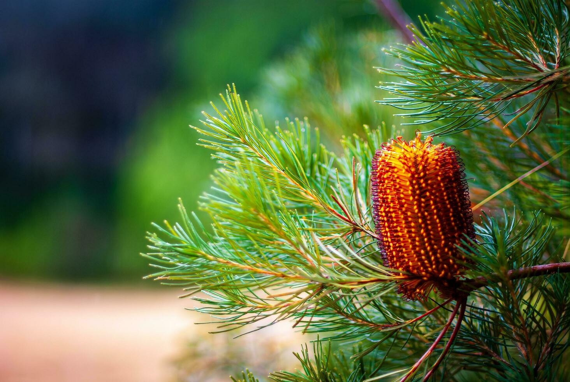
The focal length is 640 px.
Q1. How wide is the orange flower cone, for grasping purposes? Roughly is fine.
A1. 0.06 metres

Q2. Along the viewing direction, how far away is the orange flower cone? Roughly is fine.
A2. 0.38 metres

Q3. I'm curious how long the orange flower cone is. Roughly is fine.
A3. 0.10 metres

